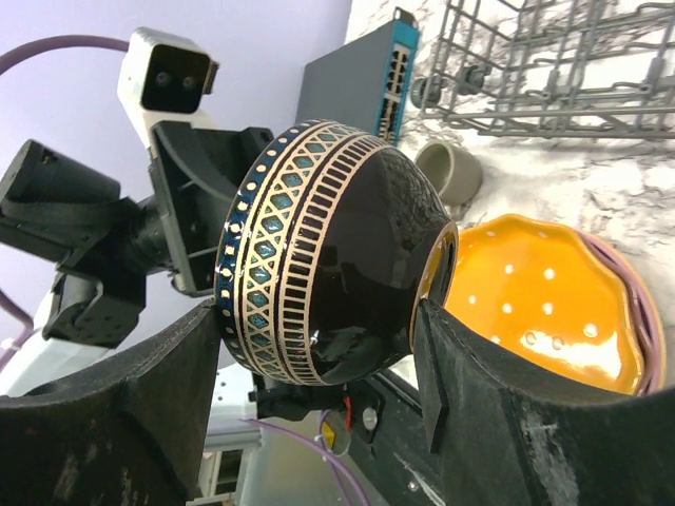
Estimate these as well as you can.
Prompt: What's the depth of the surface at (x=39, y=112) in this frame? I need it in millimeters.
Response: 619 mm.

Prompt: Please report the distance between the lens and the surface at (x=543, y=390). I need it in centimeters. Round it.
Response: It's 7 cm away.

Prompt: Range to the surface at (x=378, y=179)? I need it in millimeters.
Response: The surface at (x=378, y=179) sits about 136 mm away.

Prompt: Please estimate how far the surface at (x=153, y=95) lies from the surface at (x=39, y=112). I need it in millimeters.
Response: The distance is about 522 mm.

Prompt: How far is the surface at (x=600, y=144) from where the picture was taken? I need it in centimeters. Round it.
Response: That's 34 cm.

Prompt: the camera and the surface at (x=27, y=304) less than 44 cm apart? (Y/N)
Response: N

